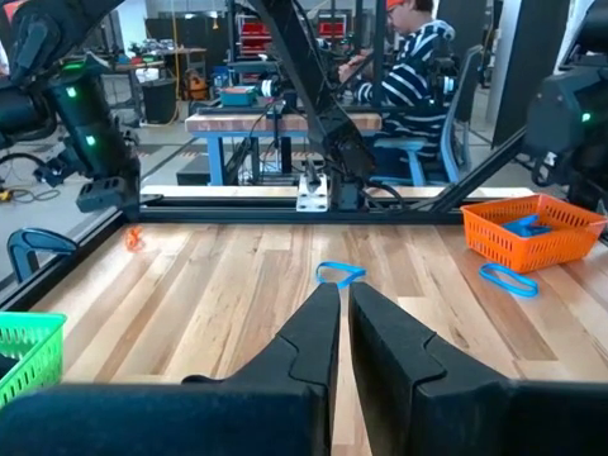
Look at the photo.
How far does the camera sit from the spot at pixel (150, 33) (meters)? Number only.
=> 4.71
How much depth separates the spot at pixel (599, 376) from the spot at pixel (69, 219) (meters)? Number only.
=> 2.63
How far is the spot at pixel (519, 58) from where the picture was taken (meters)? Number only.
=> 3.40
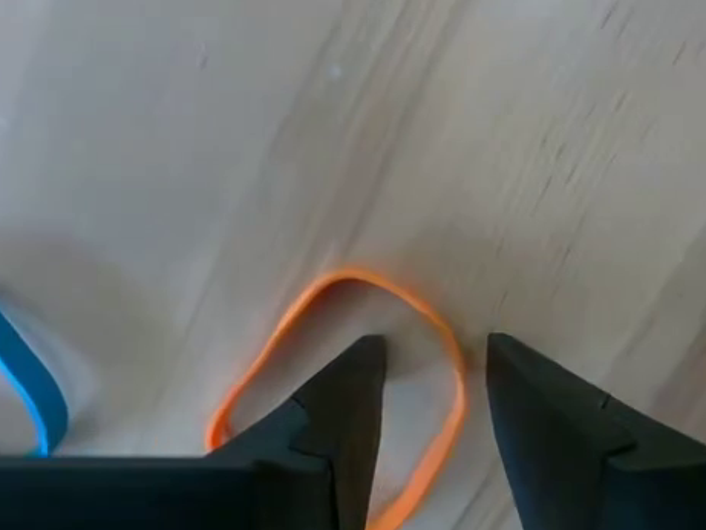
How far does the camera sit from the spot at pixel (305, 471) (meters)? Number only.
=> 0.05
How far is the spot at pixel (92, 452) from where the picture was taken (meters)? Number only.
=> 0.11
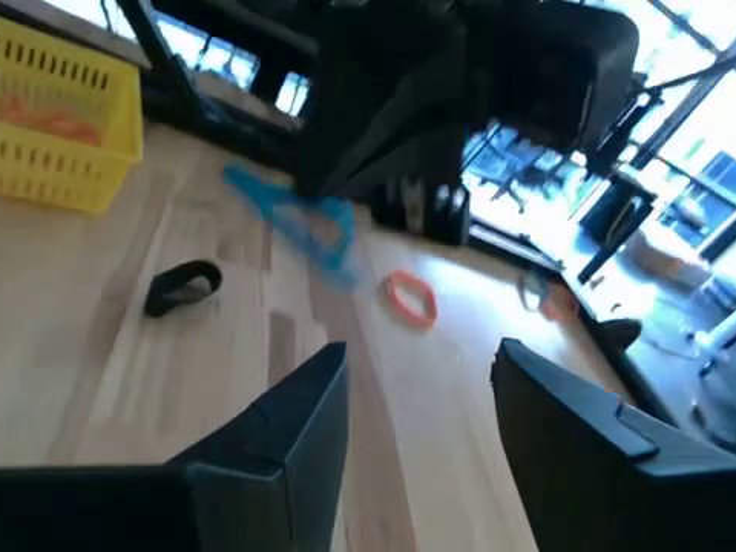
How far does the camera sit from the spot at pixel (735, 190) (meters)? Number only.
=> 3.95
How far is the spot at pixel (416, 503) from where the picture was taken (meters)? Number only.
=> 0.29
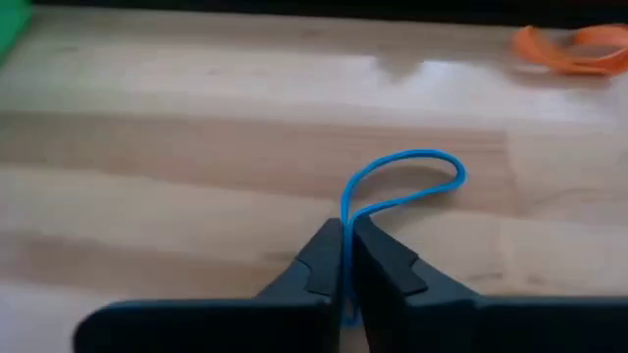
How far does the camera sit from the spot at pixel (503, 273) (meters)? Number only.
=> 0.10
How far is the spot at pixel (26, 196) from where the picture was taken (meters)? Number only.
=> 0.12
